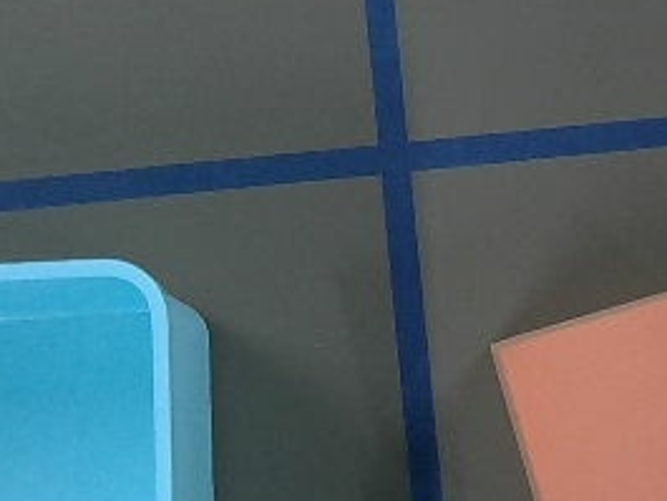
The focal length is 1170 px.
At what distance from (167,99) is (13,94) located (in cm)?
5.1

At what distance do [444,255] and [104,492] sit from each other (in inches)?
5.22

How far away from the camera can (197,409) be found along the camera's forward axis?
1.161 ft

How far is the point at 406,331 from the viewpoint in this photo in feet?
1.262

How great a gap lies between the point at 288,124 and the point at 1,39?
0.101 meters

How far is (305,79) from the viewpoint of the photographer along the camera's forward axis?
392 mm

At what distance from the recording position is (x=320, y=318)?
0.387 meters

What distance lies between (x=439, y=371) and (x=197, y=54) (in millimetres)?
133

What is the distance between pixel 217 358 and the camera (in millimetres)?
389

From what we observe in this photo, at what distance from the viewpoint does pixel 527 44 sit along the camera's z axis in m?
0.386

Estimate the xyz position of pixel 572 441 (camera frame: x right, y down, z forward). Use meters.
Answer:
(0.066, 0.053, 0.322)

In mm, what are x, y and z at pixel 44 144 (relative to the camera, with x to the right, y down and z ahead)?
(-96, -36, 398)

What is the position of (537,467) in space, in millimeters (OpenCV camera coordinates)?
(56, 59, 322)

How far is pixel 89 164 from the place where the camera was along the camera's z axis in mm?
397

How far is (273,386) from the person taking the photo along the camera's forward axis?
38.7 cm

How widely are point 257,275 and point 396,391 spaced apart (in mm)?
59

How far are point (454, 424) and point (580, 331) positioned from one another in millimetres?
72

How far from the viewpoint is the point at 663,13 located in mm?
383
